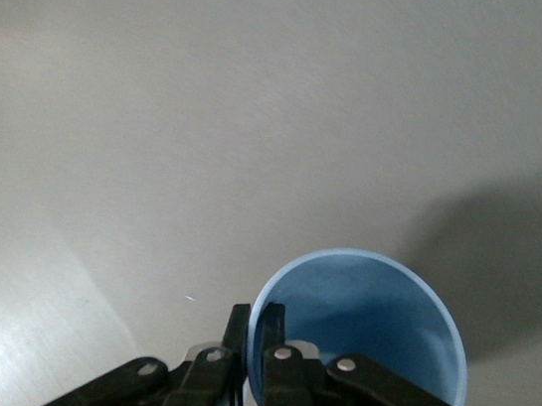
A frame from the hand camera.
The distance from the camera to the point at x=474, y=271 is 21.0 centimetres.
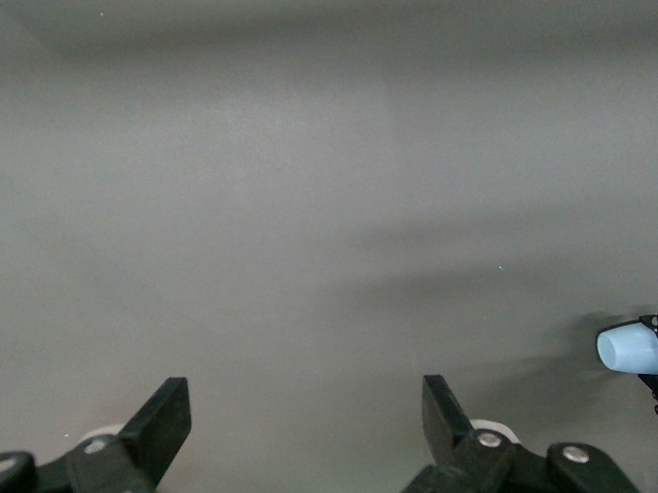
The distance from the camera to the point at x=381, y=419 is 62.5 centimetres.
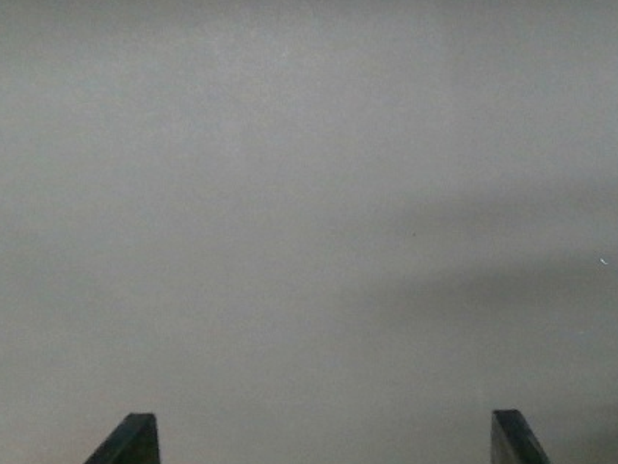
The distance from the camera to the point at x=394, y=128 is 53.5 centimetres.
